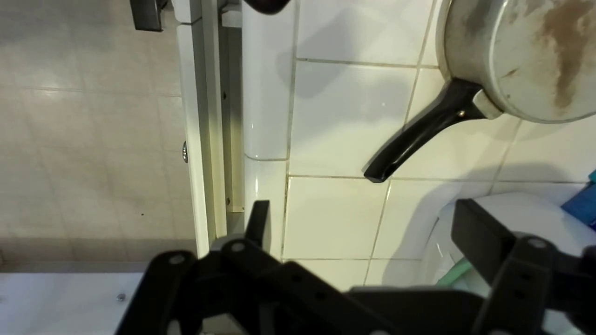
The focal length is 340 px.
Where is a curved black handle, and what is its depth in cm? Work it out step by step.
Pixel: (454, 110)
Endpoints: (374, 157), (475, 94)
Size in the image = √((475 − 374)² + (157 − 94)²) = 119 px
Real size ≈ 9.8 cm
Depth = focal length × real size / size in the image = 340 × 9.8 / 119 = 28.0 cm
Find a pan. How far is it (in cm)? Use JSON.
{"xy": [516, 44], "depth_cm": 22.6}
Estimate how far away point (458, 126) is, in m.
0.318
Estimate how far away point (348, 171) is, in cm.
33.3
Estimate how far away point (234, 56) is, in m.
0.382
